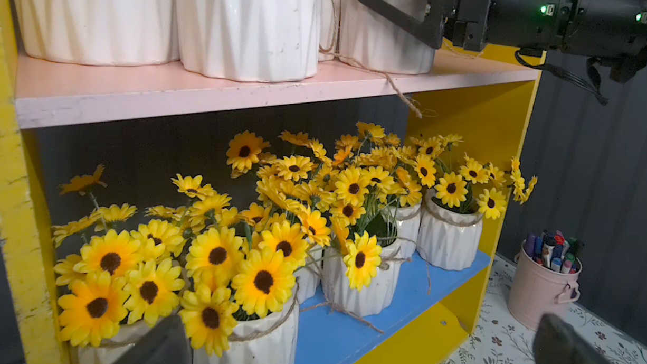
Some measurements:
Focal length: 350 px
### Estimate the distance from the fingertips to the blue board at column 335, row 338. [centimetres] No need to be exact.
32

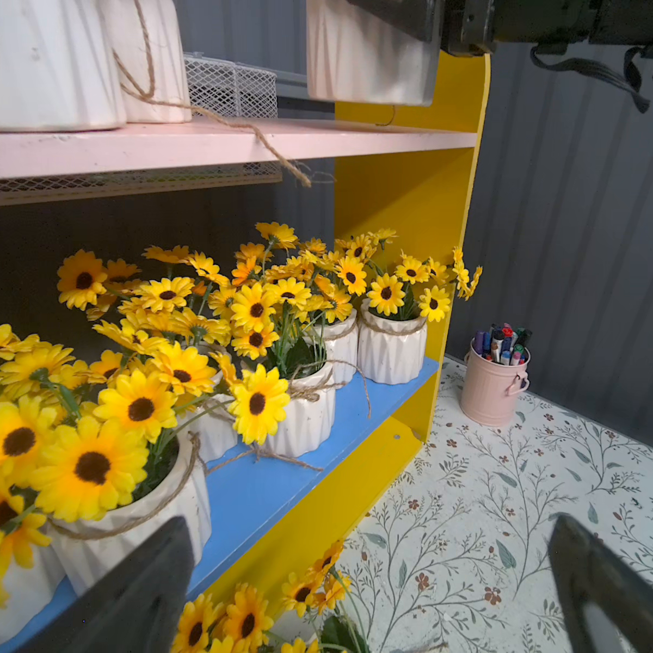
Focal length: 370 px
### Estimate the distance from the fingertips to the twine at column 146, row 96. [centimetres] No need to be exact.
20

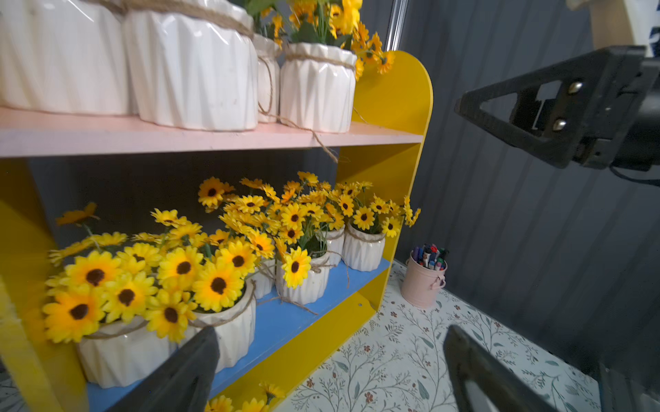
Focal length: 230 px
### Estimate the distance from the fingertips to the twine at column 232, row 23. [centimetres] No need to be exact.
19

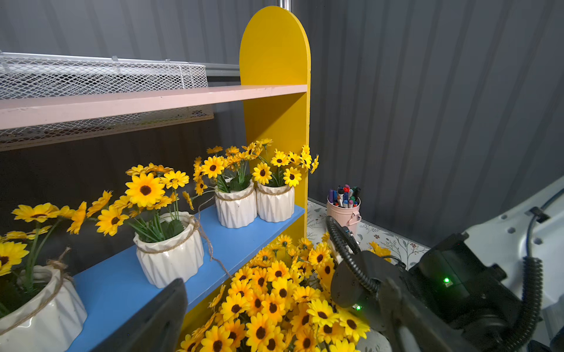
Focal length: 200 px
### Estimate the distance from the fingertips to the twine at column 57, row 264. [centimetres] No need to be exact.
32

